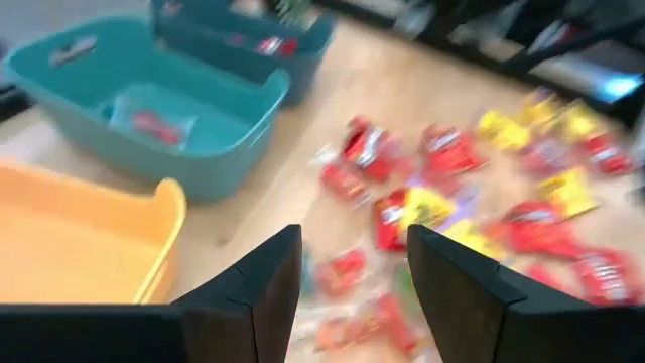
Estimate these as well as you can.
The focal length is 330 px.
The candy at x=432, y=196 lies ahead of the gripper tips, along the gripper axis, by 22.5 centimetres.
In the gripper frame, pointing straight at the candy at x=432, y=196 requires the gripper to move down.
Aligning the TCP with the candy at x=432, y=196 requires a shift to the right.
